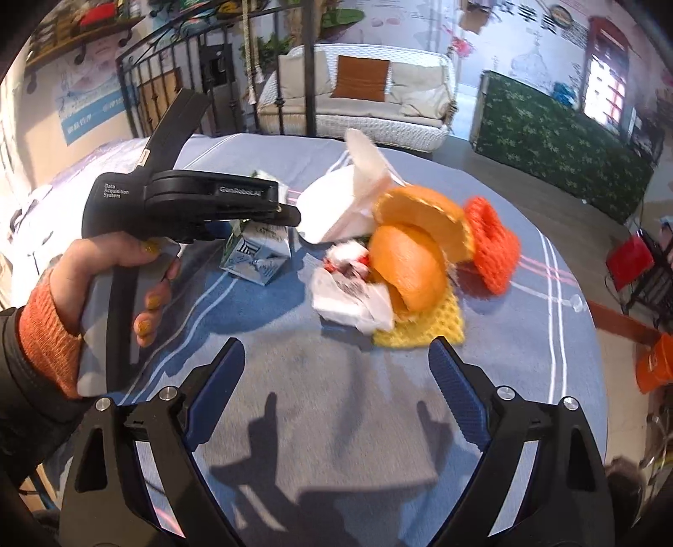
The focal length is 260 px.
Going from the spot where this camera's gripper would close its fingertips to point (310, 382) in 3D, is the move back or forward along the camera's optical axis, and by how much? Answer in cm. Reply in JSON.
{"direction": "forward", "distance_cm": 3.7}

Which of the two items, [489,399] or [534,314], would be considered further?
[534,314]

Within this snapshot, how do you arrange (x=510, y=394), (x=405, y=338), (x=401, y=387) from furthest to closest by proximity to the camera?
1. (x=405, y=338)
2. (x=401, y=387)
3. (x=510, y=394)

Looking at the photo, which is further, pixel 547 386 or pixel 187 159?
pixel 187 159

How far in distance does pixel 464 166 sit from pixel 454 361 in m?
1.873

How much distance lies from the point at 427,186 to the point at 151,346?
37.6cm

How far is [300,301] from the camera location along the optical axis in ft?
0.709

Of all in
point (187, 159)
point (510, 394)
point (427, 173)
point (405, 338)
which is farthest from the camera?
point (187, 159)

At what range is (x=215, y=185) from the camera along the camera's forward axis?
13.2cm

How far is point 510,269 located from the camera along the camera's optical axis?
191mm

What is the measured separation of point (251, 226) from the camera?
7.43 inches

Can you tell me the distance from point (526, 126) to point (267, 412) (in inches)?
90.89

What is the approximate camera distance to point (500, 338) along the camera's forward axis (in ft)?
0.613

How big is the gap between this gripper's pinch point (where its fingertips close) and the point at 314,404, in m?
0.058

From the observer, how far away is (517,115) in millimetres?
1360

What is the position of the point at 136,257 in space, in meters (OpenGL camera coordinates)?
(-0.127, 0.010, -0.128)

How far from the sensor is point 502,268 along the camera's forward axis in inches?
7.38

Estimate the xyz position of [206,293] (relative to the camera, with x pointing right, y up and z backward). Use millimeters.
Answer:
(-121, -18, -217)

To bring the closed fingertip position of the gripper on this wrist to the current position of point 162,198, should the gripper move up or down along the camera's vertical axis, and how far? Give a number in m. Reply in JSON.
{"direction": "up", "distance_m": 0.077}

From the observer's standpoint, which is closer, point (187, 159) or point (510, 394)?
point (510, 394)

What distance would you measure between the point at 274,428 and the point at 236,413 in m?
0.029

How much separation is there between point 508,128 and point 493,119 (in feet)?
0.473

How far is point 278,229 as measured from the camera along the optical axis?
205mm

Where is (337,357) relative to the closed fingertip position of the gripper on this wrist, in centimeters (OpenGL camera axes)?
(-0.1, -2.4, -5.2)

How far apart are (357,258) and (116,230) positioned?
178mm

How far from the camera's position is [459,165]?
157.5 cm

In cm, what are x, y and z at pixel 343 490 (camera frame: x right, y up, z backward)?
(0.3, -12.8, -11.3)
